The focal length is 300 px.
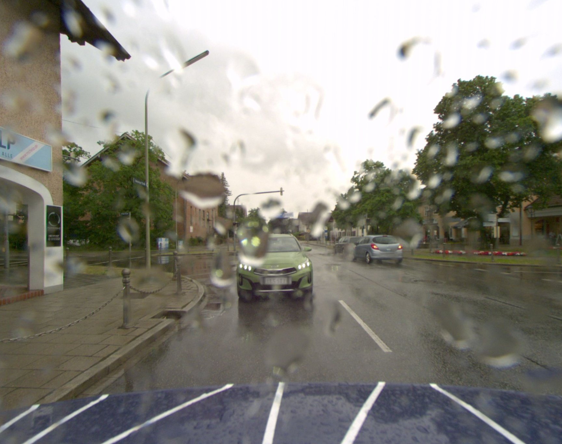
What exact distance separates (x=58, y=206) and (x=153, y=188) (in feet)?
87.4

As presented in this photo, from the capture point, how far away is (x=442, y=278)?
1004cm

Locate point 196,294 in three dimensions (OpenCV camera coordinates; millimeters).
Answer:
(-2258, 1944, 7810)

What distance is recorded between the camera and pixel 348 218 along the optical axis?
5732 cm

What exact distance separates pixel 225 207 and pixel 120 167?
4764 cm

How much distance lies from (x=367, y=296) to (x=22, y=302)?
25.5ft

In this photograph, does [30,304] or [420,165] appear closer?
[30,304]

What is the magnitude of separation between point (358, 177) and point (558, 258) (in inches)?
1496

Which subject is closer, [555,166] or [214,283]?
[214,283]

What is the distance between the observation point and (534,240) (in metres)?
29.2

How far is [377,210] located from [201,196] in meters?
29.5

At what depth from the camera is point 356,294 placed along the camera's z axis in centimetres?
764

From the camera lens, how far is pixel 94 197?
28.7 m

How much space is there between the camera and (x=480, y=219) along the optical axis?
23126 millimetres

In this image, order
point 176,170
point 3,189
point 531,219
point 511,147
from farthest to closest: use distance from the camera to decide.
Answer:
1. point 176,170
2. point 531,219
3. point 511,147
4. point 3,189

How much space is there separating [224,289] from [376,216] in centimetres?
3394

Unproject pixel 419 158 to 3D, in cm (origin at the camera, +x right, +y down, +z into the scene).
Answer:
(1214, -547, 2601)

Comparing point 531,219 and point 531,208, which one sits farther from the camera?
point 531,219

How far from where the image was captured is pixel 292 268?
266 inches

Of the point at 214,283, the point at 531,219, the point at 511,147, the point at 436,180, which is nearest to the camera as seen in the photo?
the point at 214,283

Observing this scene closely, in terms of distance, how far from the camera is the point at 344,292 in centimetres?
805

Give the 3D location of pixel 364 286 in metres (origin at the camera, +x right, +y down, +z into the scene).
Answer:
(2.52, 1.95, 8.85)

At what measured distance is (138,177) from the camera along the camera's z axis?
2924cm
